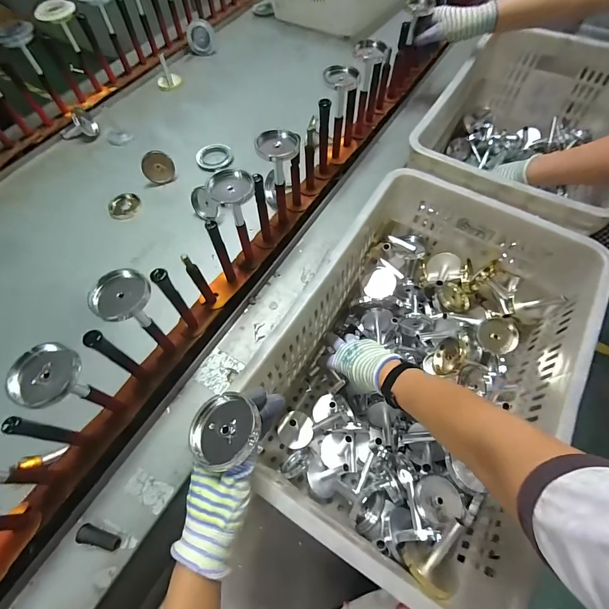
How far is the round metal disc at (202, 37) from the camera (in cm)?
101.3
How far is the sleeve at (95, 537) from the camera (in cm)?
43.5
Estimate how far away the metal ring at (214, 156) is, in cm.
81.0
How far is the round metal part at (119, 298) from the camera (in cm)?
39.5
